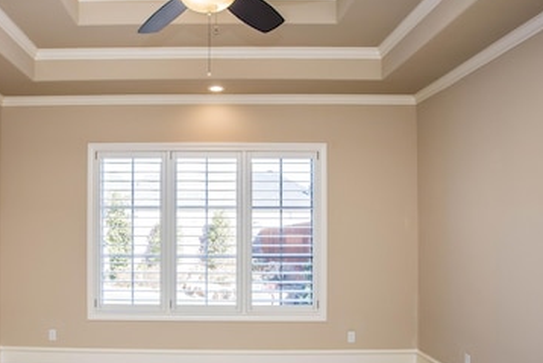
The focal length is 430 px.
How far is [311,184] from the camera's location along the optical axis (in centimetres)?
458

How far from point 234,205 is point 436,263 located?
6.56 ft

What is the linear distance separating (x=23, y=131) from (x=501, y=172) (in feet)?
14.2

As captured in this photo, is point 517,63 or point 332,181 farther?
point 332,181

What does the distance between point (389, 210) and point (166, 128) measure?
2.45 m

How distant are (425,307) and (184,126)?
9.89ft

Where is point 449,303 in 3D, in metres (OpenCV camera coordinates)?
(1.56, 1.11, 4.06)

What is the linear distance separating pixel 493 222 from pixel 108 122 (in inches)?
140

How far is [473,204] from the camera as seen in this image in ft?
12.7

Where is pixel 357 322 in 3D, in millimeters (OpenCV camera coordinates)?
(847, 1449, 4442)

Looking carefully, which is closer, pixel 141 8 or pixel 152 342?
pixel 141 8

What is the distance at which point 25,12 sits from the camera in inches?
123

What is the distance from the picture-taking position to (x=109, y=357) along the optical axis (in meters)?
4.00

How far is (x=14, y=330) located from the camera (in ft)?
12.8

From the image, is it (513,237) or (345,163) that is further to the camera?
(345,163)

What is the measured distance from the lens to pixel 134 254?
4191mm

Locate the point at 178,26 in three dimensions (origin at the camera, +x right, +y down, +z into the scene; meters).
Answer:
(-0.77, -1.23, 3.53)

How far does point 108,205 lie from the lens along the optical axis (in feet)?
13.8

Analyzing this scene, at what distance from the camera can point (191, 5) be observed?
7.40 ft

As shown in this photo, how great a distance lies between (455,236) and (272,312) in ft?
5.93

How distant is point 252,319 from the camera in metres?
4.27
